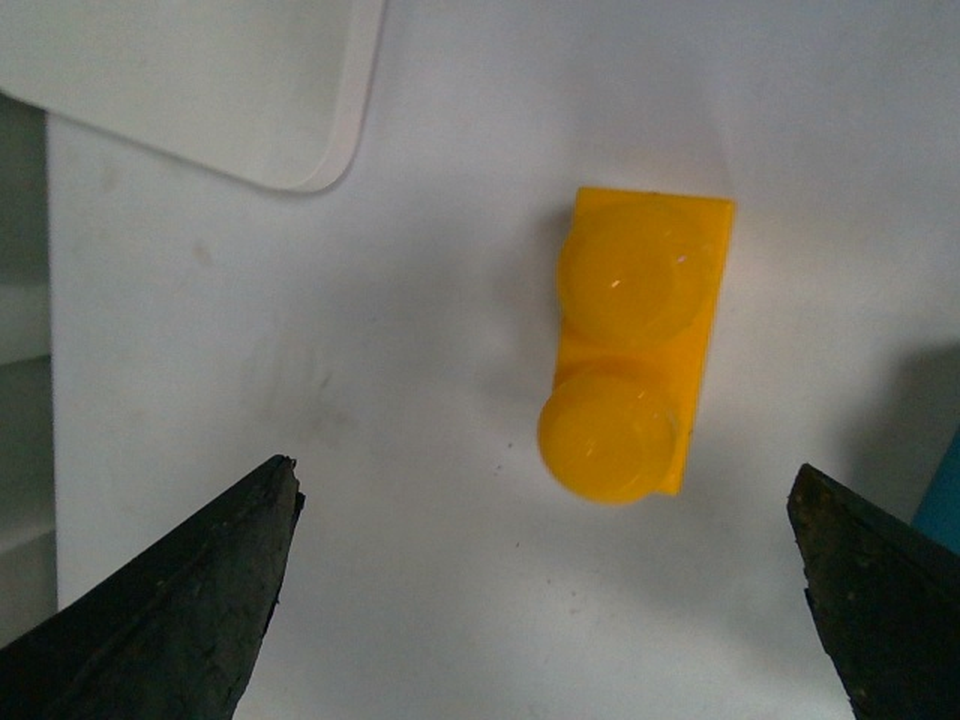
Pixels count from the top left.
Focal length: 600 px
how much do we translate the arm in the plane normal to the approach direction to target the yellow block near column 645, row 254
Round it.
right: 0.02 meters, then up: 0.03 meters
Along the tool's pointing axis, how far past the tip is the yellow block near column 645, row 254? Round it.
0.03 meters
